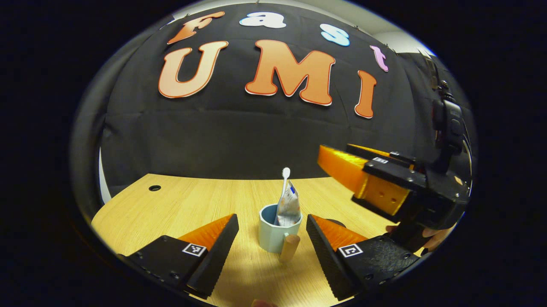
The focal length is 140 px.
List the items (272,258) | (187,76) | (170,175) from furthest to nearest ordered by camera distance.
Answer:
(170,175)
(187,76)
(272,258)

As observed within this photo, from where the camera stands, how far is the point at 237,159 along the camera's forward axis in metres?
0.557

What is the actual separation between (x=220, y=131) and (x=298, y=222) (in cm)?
45.0

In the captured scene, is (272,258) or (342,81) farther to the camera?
(342,81)

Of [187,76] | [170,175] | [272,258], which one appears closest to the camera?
[272,258]

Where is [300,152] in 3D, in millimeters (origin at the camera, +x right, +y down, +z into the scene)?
(125, -18, 603)

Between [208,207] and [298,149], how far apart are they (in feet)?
1.451

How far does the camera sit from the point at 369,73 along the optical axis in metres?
0.498

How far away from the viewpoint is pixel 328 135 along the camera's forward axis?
1.963 feet

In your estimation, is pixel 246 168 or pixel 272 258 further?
pixel 246 168

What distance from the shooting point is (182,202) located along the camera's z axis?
35.2cm

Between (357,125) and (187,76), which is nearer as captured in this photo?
(187,76)

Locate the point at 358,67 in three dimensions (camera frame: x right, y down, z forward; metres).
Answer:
(0.467, -0.546, 0.478)

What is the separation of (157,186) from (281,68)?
0.743 m

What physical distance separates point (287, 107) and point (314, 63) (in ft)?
0.905

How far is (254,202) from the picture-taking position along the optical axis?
420 mm

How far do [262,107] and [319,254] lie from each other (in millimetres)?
516

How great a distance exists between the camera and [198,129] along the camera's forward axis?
0.473 metres

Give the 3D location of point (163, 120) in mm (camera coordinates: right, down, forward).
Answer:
(-458, -168, 416)

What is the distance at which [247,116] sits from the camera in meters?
0.495

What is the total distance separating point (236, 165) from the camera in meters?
0.567

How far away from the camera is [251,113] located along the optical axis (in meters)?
0.493

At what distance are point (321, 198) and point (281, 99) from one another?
45.4cm
